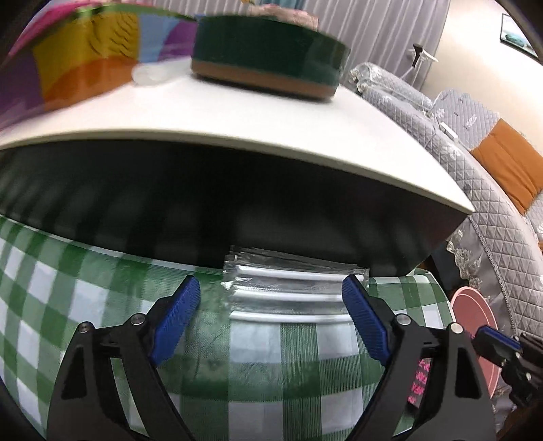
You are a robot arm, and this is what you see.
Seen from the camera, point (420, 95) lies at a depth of 110.6 centimetres.
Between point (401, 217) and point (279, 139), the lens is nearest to point (279, 139).
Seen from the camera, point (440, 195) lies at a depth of 9.7 centimetres.
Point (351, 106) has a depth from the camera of 18.4 centimetres.
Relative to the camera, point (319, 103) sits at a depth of 14.5 centimetres.
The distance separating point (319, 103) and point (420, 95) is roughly 174.2 centimetres.
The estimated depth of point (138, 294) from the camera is 11.1 centimetres.
